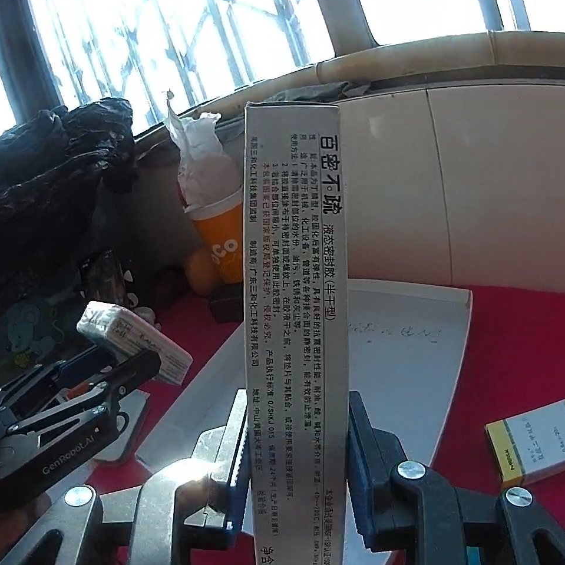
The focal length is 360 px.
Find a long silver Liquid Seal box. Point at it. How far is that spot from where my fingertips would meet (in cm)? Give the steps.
Where the fingertips would meet: at (298, 415), depth ≈ 12.9 cm
Long silver Liquid Seal box: at (295, 314), depth ≈ 9.1 cm
Forward = object depth - fingertip depth = 9.1 - 12.9 = -3.8 cm
Right of the fingertips ≈ -0.1 cm
Down from the fingertips ≈ -3.7 cm
Total distance = √(forward² + right² + down²) = √((-3.8)² + (-0.1)² + (-3.7)²) = 5.3 cm
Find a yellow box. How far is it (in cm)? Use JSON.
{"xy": [551, 438], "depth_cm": 22.1}
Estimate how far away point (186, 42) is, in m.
0.578
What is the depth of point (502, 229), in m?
0.370
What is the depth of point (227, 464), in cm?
8.0
